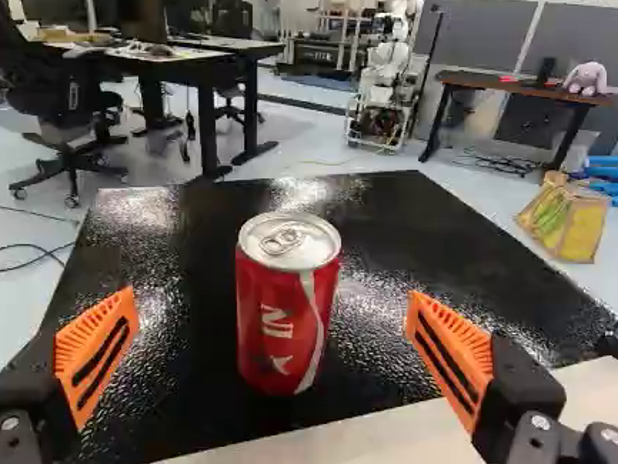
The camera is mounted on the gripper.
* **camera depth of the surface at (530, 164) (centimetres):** 299
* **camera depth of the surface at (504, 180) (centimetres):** 271
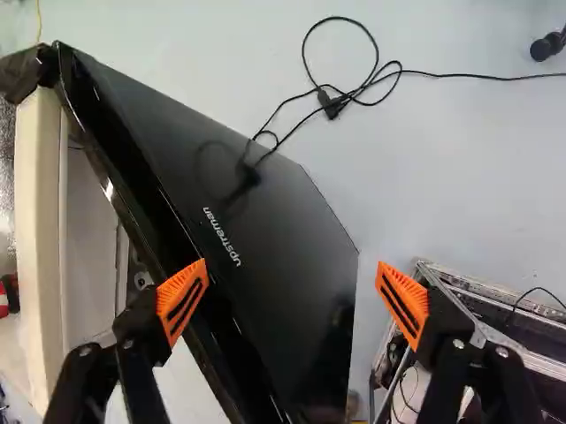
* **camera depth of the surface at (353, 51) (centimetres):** 83
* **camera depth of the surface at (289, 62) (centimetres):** 92
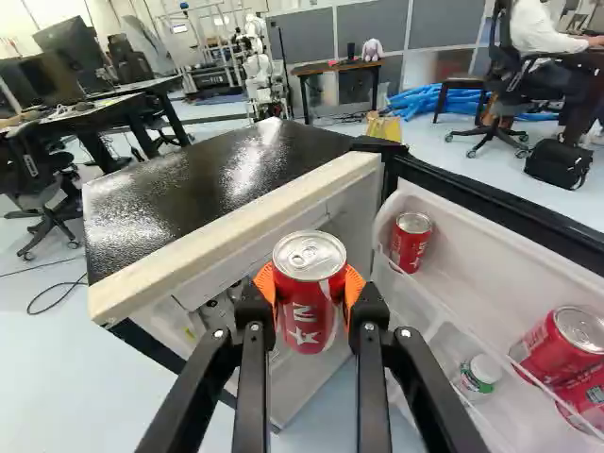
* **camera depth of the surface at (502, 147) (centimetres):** 206
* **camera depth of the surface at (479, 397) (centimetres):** 36
